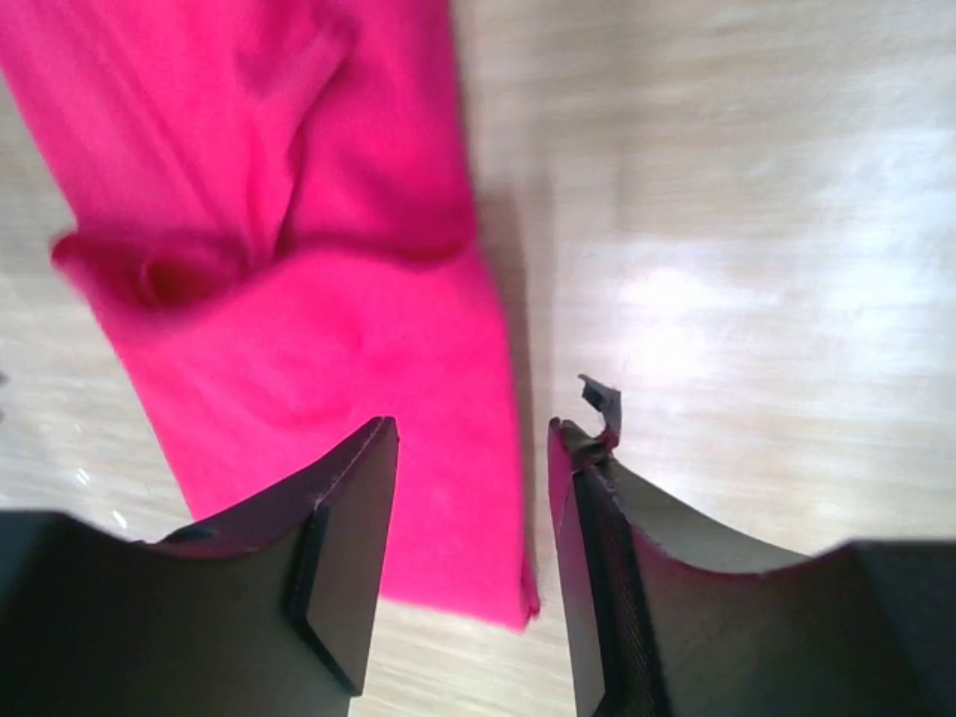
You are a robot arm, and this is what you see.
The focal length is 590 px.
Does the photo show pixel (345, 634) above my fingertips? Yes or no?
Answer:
no
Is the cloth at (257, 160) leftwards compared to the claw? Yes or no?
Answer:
yes
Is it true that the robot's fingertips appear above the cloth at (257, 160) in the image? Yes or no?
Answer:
no
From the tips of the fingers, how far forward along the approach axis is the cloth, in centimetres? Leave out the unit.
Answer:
11.3
